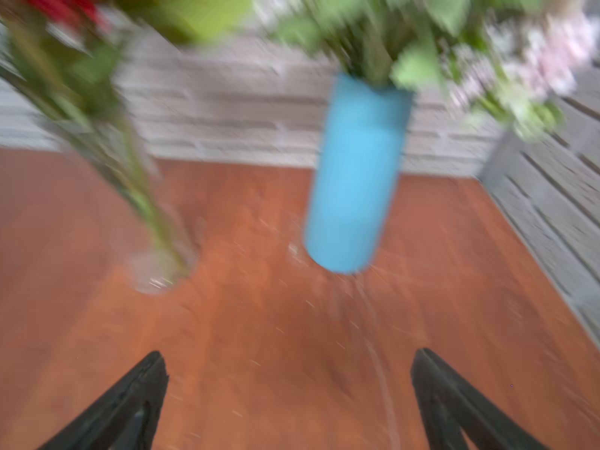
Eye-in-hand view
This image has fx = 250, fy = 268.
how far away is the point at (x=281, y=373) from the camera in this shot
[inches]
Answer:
10.2
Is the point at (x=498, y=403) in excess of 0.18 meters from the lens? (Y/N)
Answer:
Y
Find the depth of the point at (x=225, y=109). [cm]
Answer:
47.2
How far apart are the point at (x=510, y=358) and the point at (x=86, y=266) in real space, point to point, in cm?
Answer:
52.3
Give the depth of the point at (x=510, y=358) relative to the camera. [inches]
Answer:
11.3
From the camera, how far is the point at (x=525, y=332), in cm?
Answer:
30.7
